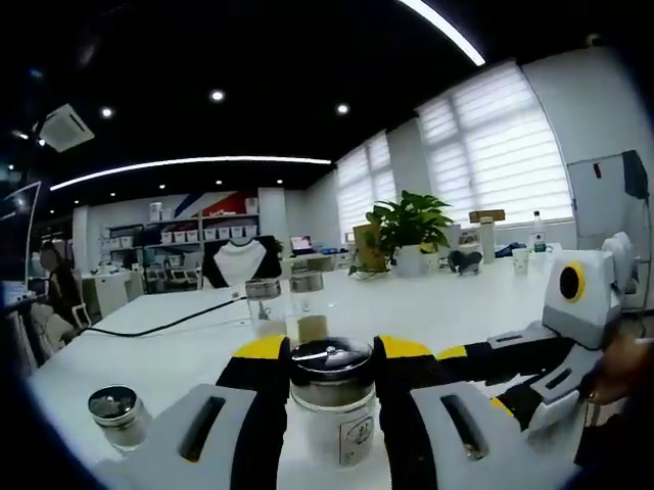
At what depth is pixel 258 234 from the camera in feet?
16.178

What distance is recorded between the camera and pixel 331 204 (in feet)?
15.625

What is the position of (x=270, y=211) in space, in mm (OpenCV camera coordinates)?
(-1586, -782, 5177)

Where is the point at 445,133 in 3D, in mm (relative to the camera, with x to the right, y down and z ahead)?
(1379, -1363, 2156)

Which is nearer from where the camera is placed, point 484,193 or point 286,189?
point 484,193

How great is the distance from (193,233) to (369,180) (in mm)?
3954

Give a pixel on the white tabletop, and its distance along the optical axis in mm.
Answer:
(429,307), 444 mm

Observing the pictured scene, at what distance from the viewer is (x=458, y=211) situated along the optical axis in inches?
86.81

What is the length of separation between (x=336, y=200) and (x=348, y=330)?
4301 mm

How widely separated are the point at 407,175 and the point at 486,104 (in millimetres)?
1537

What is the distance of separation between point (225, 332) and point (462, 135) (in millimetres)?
2761

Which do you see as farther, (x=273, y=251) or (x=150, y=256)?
(x=150, y=256)

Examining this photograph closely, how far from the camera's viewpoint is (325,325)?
1.107ft

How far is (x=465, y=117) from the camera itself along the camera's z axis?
1.857m

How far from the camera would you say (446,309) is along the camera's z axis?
1.343 ft

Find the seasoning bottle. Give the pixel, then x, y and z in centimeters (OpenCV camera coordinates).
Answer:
(334, 408), at (0.0, 7.7, 7.8)

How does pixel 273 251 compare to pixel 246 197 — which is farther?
pixel 246 197

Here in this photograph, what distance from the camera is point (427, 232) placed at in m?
0.846

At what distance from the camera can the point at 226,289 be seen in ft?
2.985

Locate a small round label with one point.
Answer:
[356,428]
